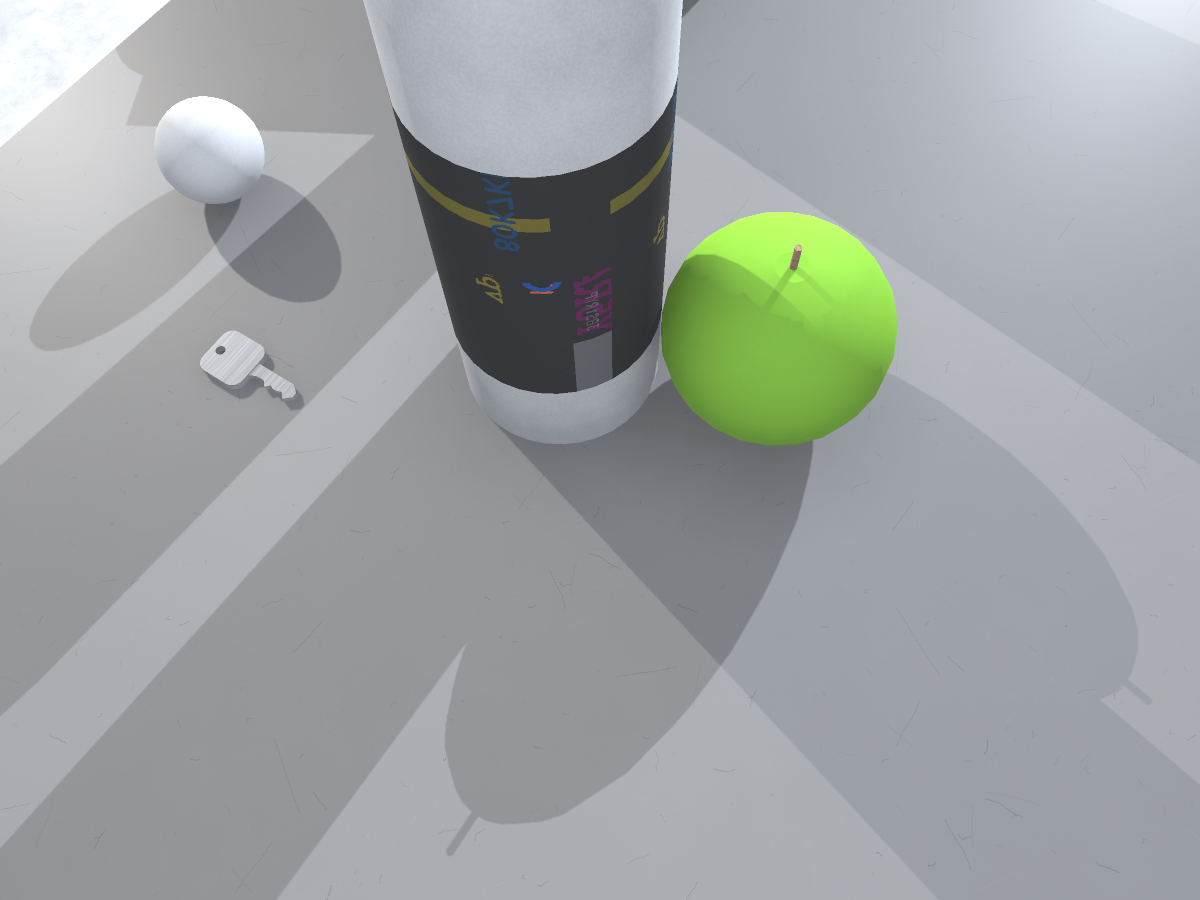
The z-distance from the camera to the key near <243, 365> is 39 centimeters.
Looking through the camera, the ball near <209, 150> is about 40 centimeters away.
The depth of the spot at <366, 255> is 42 centimeters.
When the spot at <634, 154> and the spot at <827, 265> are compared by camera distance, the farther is the spot at <827, 265>.
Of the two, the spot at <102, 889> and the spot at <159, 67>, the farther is the spot at <159, 67>.
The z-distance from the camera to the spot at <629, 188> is 26 centimeters.
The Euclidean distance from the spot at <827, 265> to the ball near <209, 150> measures 25 centimeters.
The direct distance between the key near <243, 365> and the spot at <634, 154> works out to 21 centimeters.
